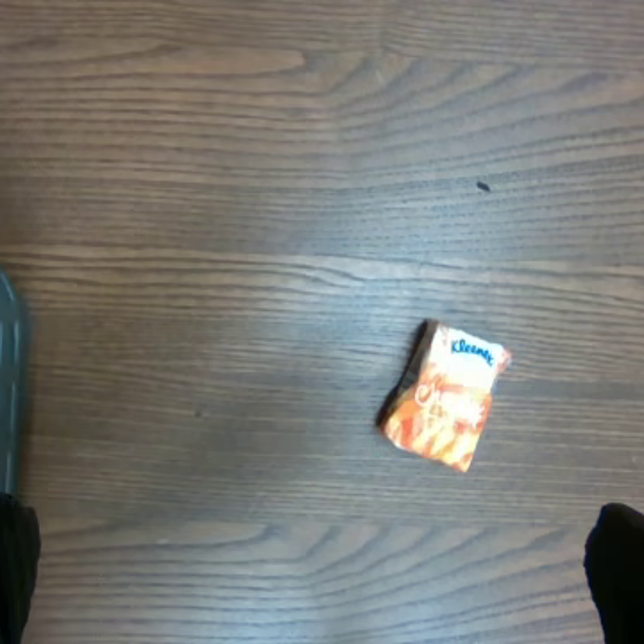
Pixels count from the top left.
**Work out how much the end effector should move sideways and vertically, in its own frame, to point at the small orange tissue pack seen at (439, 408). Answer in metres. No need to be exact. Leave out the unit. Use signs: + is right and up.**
0.07, -0.11

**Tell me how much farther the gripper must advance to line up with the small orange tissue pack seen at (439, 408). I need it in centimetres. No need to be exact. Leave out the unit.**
20

